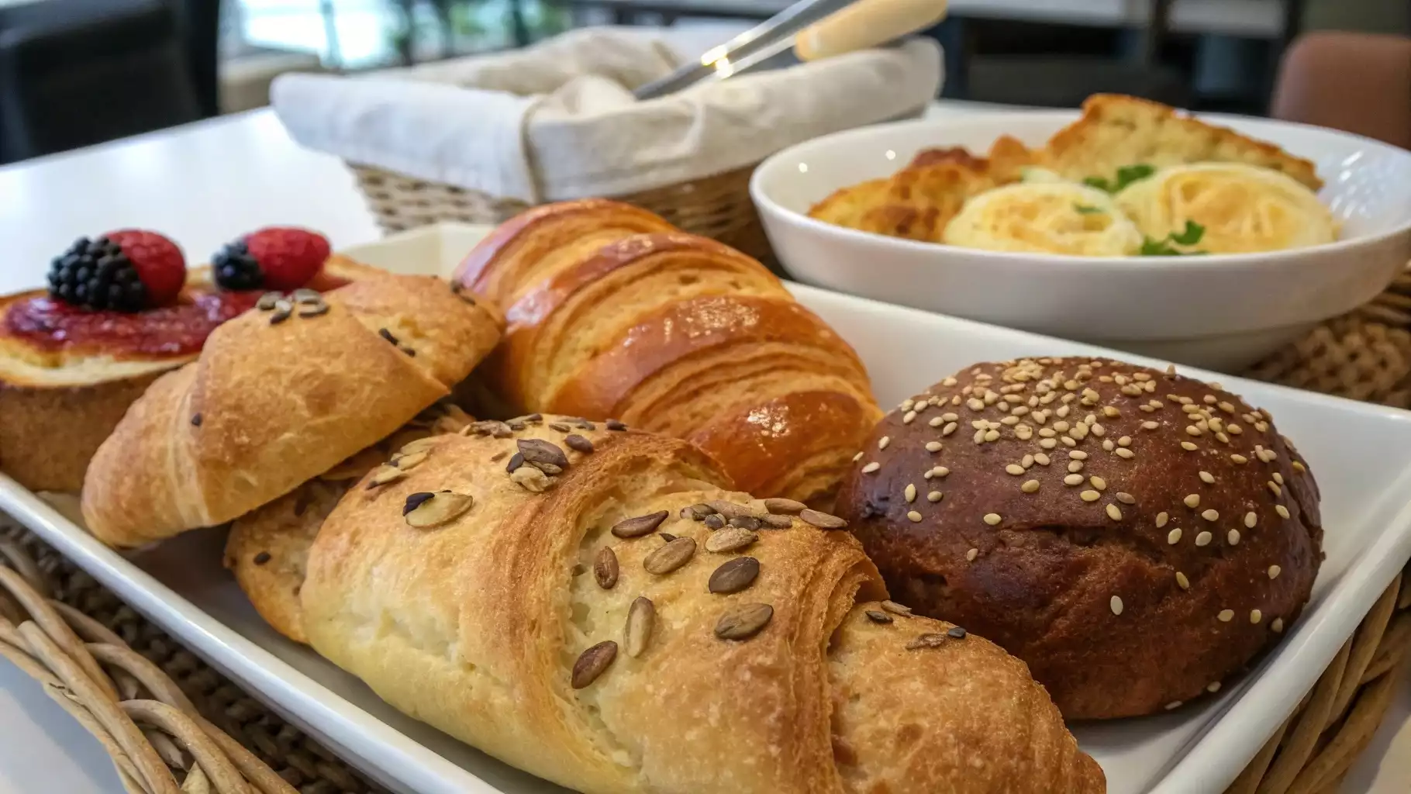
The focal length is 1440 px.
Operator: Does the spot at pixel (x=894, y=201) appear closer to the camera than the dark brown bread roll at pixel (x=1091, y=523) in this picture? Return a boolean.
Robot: false
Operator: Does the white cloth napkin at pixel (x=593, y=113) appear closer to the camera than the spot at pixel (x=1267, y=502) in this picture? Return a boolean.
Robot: false
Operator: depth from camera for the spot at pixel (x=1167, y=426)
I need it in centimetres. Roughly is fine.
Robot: 32 cm
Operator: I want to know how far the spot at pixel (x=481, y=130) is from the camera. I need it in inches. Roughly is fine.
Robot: 19 in
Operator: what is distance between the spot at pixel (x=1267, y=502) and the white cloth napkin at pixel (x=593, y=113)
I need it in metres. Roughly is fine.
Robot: 0.26 m
